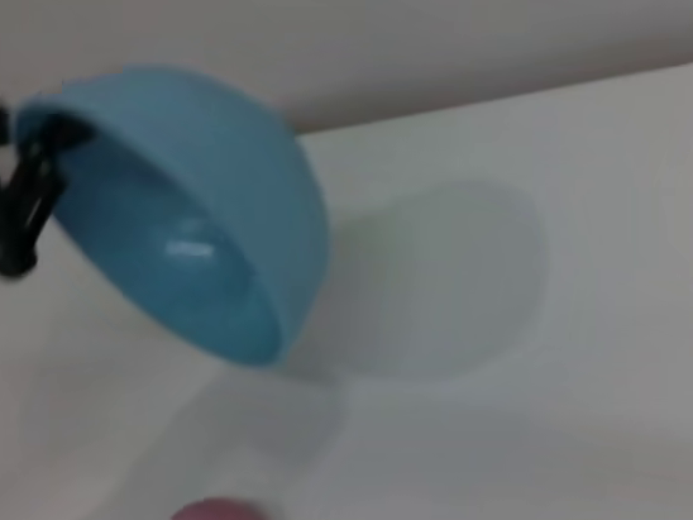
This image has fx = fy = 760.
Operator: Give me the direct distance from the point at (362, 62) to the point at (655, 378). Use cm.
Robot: Approximately 30.0cm
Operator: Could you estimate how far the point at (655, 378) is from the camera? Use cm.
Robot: Approximately 31.2cm
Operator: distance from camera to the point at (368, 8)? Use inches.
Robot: Approximately 18.7in
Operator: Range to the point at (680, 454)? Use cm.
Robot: Approximately 28.9cm
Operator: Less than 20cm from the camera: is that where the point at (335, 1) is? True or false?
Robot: False
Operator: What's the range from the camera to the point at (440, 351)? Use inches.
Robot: Approximately 15.1in
